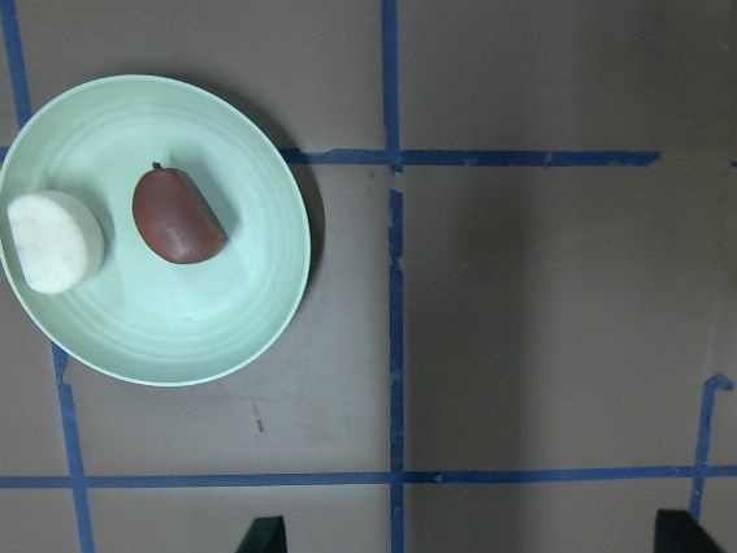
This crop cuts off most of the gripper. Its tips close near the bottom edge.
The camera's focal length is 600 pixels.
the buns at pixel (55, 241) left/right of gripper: left
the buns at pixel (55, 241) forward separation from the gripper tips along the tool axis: 22 cm
